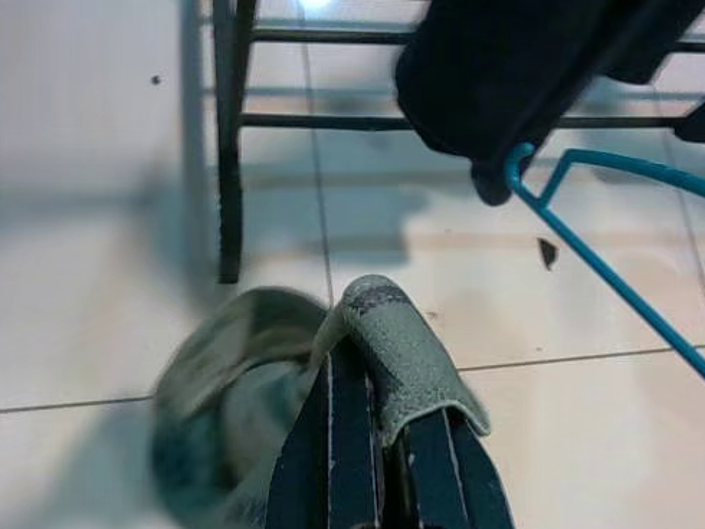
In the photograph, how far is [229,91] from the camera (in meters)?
0.536

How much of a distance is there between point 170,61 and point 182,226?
237mm

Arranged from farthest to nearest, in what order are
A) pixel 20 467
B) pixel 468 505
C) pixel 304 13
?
1. pixel 304 13
2. pixel 20 467
3. pixel 468 505

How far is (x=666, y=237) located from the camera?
34.15 inches

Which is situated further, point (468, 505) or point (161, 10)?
point (161, 10)

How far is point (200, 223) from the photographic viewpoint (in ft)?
2.296

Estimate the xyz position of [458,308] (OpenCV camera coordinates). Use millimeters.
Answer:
(135, 56, 749)

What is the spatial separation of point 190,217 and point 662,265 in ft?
2.187

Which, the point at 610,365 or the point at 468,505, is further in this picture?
the point at 610,365

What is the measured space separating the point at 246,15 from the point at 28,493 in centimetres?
51.3

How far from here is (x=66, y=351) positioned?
0.624 meters

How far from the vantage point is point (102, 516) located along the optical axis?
583 mm

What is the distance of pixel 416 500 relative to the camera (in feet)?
0.226

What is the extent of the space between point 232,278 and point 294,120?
0.192 metres

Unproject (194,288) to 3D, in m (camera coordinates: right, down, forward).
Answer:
(-0.185, 0.027, 0.674)

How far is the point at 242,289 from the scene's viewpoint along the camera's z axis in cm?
68.7

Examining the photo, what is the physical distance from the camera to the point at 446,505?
0.225 feet

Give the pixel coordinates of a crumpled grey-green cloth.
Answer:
(243, 431)
